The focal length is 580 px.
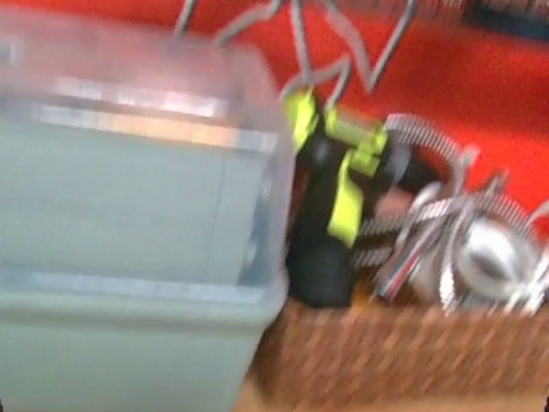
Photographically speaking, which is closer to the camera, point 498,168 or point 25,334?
point 25,334

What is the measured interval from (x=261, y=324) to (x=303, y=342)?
0.057 meters

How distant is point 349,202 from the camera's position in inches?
17.10

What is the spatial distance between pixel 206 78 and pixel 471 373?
0.287 meters

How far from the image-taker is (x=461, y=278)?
0.473 meters

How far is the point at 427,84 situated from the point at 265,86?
0.227 meters

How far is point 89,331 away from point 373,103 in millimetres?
340

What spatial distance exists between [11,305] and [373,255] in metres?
0.260

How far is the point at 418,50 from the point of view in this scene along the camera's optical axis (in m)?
0.525

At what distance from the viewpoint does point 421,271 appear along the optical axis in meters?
0.442

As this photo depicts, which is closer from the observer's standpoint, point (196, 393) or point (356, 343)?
point (196, 393)

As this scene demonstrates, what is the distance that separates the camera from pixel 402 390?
1.381ft

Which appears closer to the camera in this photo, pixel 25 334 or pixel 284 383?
pixel 25 334

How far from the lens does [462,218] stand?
450 mm

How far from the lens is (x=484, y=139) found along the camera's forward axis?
22.56 inches

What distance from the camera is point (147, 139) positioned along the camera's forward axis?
28.6cm

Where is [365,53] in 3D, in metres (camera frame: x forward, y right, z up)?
(0.521, 0.083, 0.139)

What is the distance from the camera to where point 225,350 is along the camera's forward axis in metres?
0.347

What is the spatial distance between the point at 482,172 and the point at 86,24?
0.407m

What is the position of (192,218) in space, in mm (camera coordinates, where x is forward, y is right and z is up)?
(310, -44, -7)

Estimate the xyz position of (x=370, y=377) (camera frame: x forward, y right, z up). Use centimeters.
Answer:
(40.8, 6.7, -12.0)

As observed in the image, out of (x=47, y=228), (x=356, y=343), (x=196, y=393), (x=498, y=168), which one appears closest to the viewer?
(x=47, y=228)

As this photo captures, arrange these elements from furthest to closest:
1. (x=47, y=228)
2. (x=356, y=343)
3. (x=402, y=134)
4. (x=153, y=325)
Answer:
(x=402, y=134) > (x=356, y=343) > (x=153, y=325) > (x=47, y=228)
